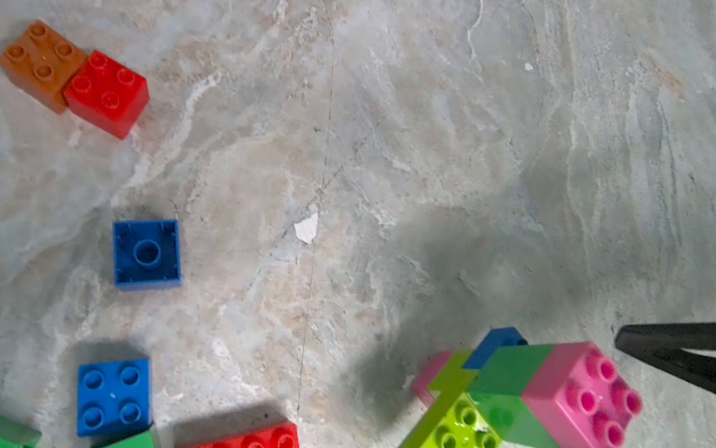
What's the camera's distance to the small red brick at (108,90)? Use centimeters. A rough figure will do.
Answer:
23 centimeters, roughly.
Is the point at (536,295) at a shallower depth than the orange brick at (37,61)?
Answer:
No
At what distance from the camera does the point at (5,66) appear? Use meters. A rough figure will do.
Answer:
The depth is 0.21 meters.
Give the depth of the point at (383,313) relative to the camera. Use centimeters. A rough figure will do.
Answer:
Looks like 27 centimeters.
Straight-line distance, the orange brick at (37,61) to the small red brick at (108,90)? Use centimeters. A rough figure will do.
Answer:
About 4 centimeters apart.
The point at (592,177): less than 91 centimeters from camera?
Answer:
Yes
